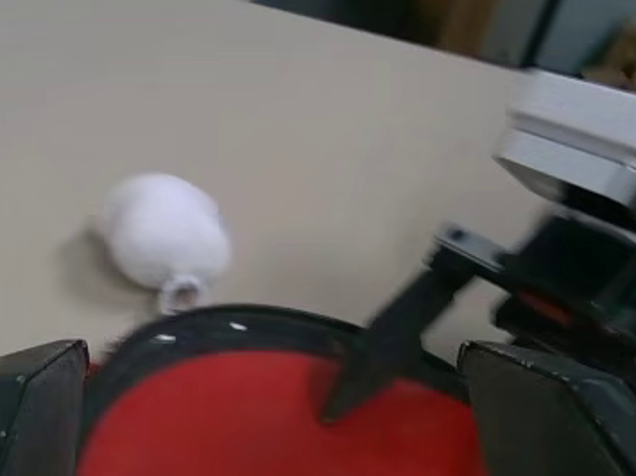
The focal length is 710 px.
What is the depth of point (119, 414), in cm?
23.9
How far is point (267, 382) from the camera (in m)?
0.264
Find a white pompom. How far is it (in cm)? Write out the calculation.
Position in the image: (160, 228)
Endpoints: (117, 186), (212, 281)
Size in pixels = √((212 - 117)² + (281 - 186)²) = 134 px
Real size ≈ 6.1 cm
Distance from the camera = focal length × real size / size in pixels = 710 × 6.1 / 134 = 32.3 cm
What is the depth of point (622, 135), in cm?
17.7
